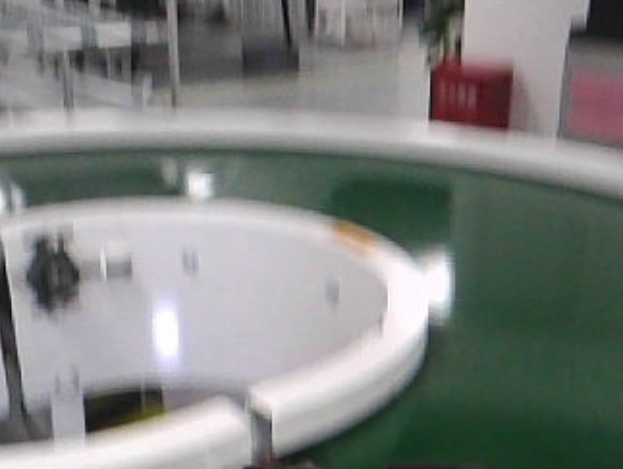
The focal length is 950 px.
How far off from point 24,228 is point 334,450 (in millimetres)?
545

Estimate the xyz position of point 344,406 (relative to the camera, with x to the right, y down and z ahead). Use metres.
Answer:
(0.025, 0.130, 0.715)

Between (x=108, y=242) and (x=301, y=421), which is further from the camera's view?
(x=108, y=242)

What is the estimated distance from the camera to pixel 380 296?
92.5 cm

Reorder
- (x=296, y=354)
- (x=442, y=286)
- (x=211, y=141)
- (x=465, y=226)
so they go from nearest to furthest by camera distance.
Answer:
(x=442, y=286) → (x=296, y=354) → (x=465, y=226) → (x=211, y=141)

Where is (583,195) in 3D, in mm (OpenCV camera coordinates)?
(388, -55, 1348)

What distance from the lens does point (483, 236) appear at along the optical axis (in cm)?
118.1

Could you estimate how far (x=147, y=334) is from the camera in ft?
3.83

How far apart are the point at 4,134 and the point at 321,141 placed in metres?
0.51

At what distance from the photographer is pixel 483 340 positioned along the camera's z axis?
88.3cm

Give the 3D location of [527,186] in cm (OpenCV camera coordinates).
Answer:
(32.0, -7.2, 140.2)

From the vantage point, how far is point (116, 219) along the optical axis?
3.731ft

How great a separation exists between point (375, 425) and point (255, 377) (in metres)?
0.44

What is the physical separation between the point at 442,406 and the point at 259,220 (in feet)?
1.39

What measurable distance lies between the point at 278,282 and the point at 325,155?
502mm

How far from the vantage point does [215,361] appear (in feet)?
3.83

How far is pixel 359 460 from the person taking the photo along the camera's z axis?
2.255ft

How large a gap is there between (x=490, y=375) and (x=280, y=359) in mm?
374

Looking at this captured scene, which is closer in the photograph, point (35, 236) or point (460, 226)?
point (35, 236)

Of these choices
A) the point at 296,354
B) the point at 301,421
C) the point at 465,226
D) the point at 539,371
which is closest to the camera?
the point at 301,421

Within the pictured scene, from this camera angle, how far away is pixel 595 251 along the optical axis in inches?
44.27

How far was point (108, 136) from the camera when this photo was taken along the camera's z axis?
1.62 m

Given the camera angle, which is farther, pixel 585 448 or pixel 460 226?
pixel 460 226
